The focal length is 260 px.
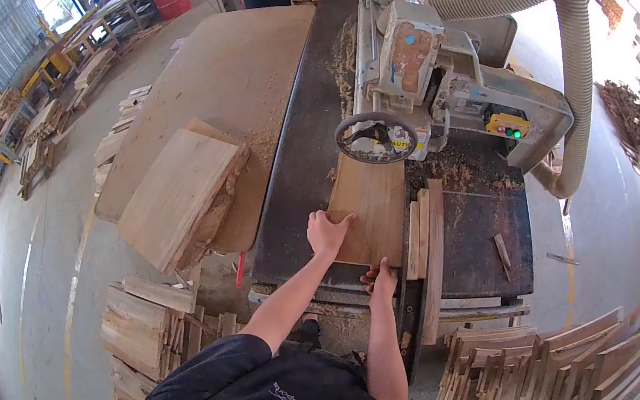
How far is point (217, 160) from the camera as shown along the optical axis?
2.656ft

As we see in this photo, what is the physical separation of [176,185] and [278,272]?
43.8 centimetres

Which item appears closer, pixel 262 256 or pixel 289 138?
pixel 262 256

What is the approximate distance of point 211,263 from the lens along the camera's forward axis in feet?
5.012

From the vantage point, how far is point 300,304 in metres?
0.481

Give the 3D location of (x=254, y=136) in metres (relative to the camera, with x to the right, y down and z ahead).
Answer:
(-0.234, -0.226, 0.903)

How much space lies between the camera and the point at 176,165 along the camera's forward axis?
802mm

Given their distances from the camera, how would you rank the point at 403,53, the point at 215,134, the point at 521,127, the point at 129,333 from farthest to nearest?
1. the point at 129,333
2. the point at 215,134
3. the point at 521,127
4. the point at 403,53

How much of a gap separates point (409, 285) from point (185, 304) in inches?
41.58

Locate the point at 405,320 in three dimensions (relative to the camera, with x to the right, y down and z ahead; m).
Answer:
(0.226, 0.317, 0.612)

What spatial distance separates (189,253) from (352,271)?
479 millimetres

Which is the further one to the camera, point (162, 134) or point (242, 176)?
point (162, 134)

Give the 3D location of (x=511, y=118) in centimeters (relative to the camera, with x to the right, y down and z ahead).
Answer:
(60.0, -24.0, 62.6)

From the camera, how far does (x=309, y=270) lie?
1.841ft

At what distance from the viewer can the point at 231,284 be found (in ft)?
4.813

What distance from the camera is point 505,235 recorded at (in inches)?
27.06

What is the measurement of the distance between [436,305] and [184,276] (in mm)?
1422

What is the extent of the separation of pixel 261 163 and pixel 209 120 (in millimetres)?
322

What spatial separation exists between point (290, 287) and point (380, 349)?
0.766 feet

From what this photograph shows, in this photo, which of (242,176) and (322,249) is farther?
(242,176)

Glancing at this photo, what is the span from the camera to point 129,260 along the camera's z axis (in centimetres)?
154.3

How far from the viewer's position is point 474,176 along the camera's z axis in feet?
2.550

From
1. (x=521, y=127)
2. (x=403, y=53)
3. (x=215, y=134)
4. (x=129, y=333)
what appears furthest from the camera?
(x=129, y=333)
